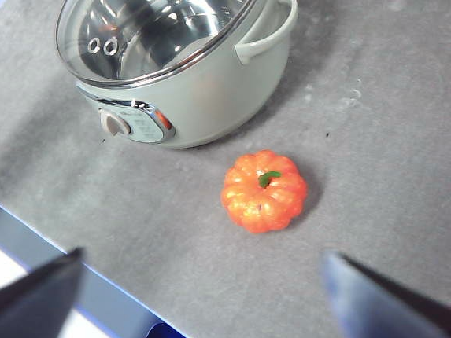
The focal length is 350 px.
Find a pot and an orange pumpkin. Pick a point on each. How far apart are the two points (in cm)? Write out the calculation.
Pot: pixel (173, 74), depth ≈ 31.6 cm
Orange pumpkin: pixel (264, 192), depth ≈ 33.1 cm
Gap across the image ≈ 13.5 cm
Depth gap = 33.1 − 31.6 = 1.5 cm
Distance = √(gap across the image² + depth gap²) = √(13.5² + 1.5²) = 13.6 cm
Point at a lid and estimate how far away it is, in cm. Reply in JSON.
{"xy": [114, 42], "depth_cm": 46.7}
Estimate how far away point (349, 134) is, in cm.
37.7
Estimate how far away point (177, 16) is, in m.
0.486
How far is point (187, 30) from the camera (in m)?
0.494
